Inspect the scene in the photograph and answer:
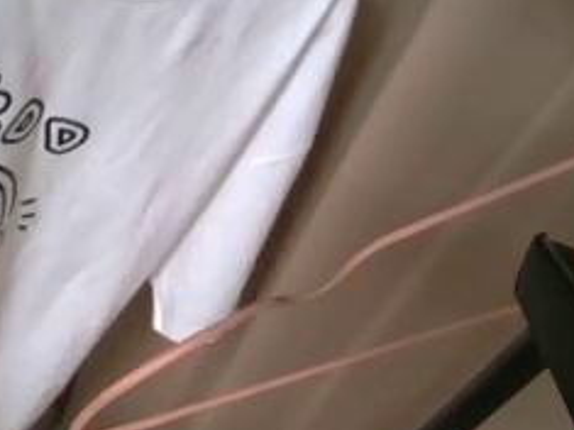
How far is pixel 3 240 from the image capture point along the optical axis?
0.603 meters

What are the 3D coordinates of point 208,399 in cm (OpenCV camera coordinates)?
(-8.8, 21.1, 90.0)

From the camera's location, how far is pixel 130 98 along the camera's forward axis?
0.555m

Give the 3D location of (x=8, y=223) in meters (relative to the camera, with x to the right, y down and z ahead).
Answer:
(-0.213, 0.006, 0.596)

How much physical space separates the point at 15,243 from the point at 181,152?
0.150 meters

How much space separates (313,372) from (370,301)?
0.123m

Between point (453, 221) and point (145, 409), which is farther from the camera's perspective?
point (145, 409)

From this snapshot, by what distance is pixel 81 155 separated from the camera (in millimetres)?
576

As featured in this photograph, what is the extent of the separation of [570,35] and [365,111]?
15.2 centimetres

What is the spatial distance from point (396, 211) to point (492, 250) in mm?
83

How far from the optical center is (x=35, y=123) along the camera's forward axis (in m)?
0.544

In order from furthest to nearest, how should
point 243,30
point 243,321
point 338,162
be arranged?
point 243,321 > point 338,162 > point 243,30

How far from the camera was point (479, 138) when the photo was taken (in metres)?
0.645

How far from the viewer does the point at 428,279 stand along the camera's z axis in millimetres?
744

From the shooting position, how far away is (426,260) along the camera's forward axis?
2.405 feet

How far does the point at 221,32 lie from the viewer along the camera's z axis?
555mm

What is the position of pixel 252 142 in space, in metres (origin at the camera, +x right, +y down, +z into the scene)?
(-0.029, -0.058, 0.662)

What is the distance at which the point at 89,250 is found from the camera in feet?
2.101

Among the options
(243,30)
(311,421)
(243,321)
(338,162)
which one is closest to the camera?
(243,30)

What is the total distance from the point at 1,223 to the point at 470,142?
363 millimetres

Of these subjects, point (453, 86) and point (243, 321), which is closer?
point (453, 86)

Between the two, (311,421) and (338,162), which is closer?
(338,162)

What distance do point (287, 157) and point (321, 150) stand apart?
0.110 feet
